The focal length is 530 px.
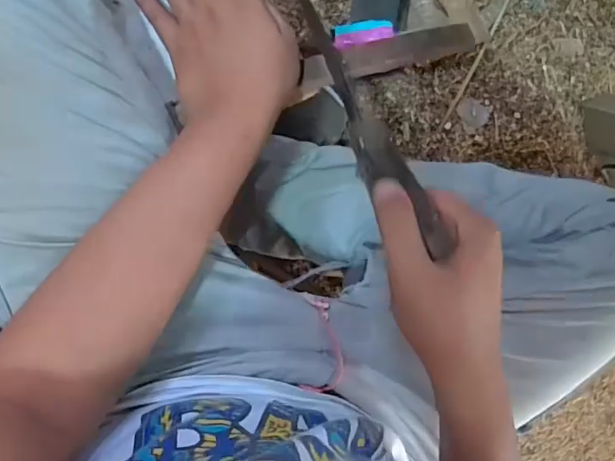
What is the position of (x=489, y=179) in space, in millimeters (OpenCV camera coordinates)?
(187, -56, 522)

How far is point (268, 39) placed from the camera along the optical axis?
0.357 metres

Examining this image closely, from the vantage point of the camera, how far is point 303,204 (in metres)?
0.577

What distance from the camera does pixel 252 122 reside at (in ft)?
1.148

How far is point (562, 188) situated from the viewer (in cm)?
50.4

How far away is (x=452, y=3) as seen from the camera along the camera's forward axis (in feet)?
2.032

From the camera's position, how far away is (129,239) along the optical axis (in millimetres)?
293

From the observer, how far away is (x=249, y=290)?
405 millimetres

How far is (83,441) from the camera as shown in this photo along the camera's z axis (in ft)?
0.931

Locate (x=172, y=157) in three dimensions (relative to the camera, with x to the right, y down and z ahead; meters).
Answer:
(-0.087, -0.049, 0.339)

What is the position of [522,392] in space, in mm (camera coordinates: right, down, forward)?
(204, 141, 450)

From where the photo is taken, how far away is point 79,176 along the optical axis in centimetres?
30.2
